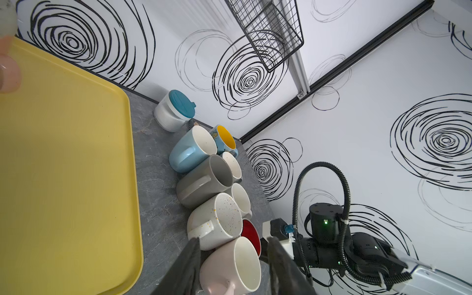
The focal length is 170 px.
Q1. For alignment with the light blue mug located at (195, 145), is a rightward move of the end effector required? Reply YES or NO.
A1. NO

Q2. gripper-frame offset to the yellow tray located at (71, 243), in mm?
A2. left: 202 millimetres, down: 102 millimetres, forward: 77 millimetres

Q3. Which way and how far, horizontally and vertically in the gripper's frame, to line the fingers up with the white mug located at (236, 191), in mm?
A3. right: 11 millimetres, down: 203 millimetres

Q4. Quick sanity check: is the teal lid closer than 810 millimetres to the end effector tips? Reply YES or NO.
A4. YES

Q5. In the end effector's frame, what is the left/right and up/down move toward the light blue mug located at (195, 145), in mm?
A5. left: 80 millimetres, down: 66 millimetres

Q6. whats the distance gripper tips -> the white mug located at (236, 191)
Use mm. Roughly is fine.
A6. 353 millimetres

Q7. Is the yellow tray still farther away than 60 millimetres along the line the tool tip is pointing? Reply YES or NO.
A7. YES

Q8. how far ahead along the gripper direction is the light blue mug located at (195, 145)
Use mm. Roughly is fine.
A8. 265 millimetres

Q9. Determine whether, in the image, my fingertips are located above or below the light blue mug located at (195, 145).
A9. below

